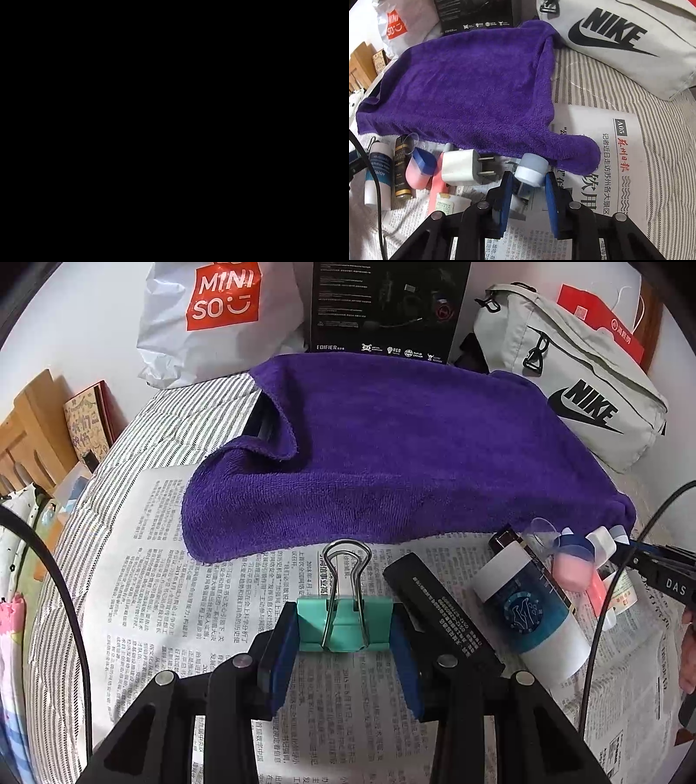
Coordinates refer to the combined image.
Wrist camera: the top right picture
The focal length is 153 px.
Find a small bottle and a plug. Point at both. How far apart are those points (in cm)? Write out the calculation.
Small bottle: at (532, 170), depth ≈ 11.2 cm
Plug: at (463, 166), depth ≈ 10.9 cm
Difference in the image plane ≈ 5.3 cm
Depth difference = 11.2 - 10.9 = 0.3 cm
Distance = sqrt(difference in the image plane^2 + depth difference^2) = sqrt(5.3^2 + 0.3^2) = 5.3 cm
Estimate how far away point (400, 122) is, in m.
0.123
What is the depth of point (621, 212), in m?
0.105
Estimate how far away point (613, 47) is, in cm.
17.3
